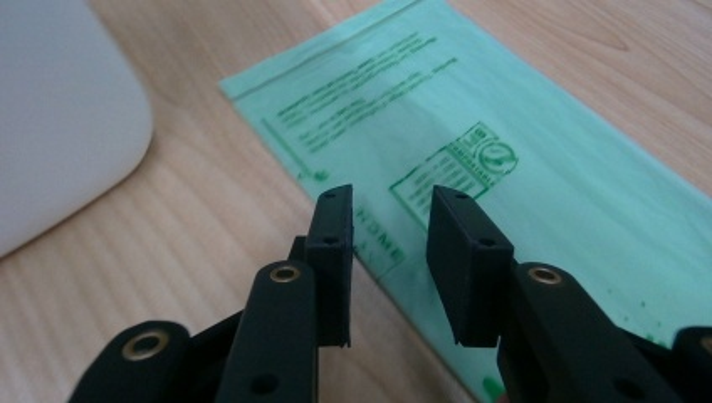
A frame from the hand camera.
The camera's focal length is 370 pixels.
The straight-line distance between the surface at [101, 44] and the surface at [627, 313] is 16.4 centimeters.
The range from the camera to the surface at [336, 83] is 14.1 centimeters.
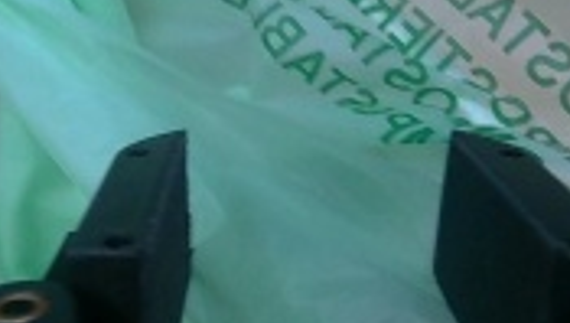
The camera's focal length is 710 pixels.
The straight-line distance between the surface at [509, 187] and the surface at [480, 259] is 1.0 centimeters.
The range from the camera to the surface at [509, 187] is 8.5 centimeters.
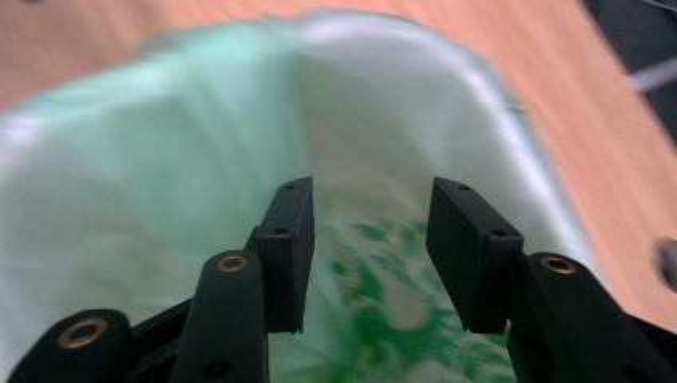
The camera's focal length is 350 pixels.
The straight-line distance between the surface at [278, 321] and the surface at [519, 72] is 32.9 centimeters.
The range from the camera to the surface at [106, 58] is 23.2 centimeters.
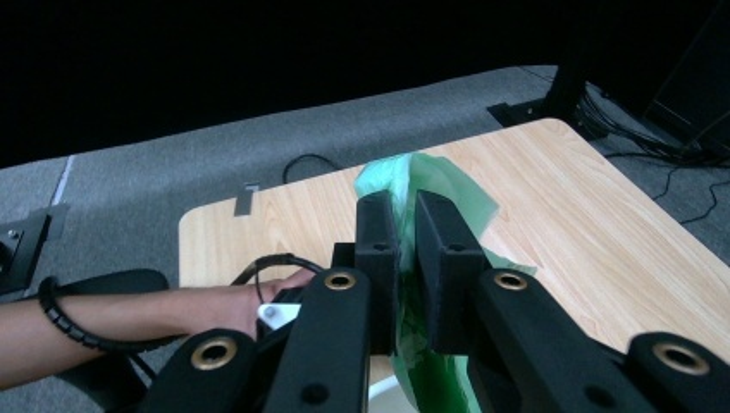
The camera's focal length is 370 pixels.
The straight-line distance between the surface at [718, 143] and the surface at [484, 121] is 79.3 centimeters.
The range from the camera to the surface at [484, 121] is 159.1 centimeters.
